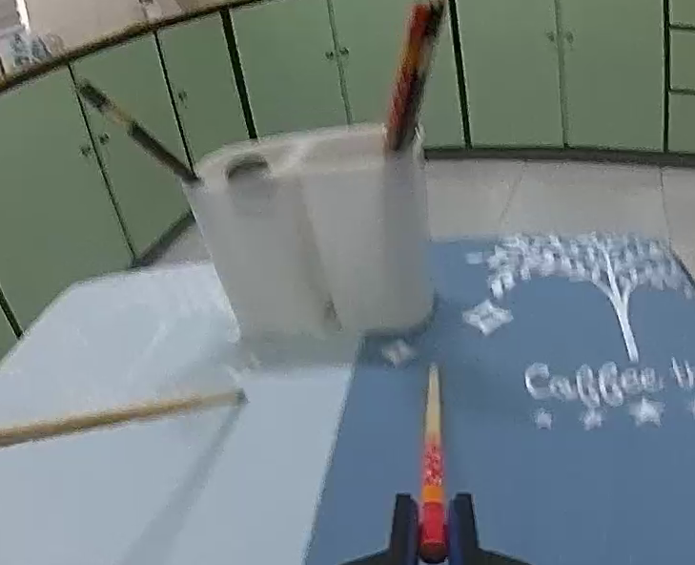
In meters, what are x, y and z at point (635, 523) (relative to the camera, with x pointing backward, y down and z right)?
(-0.219, 0.104, 0.126)

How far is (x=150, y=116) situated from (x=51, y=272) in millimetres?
660

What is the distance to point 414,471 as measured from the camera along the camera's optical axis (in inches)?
10.90

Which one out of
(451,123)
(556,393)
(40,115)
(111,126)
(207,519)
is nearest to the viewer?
(207,519)

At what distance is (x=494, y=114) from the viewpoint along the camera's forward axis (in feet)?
6.716

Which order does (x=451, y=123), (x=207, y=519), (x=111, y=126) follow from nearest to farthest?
(x=207, y=519), (x=111, y=126), (x=451, y=123)

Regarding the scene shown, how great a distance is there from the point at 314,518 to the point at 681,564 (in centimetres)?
17.2

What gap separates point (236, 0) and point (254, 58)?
268 mm

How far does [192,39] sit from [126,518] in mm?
2163

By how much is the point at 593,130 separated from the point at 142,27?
163.4cm

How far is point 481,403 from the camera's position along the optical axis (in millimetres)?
309

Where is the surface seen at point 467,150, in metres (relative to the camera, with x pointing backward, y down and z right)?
(-2.176, -0.514, 0.446)

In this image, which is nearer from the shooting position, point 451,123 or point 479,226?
point 479,226

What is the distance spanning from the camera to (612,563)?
0.205m

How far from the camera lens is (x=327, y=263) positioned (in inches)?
14.64

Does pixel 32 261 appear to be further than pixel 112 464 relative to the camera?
Yes

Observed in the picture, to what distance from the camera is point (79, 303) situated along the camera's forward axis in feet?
1.791

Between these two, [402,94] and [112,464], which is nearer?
[402,94]

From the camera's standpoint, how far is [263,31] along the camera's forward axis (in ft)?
7.313

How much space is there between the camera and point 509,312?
0.377 m

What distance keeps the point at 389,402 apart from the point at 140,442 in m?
0.160

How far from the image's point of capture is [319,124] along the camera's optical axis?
236.4 cm

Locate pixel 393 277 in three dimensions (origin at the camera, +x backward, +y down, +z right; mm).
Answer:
(-363, -3, 28)
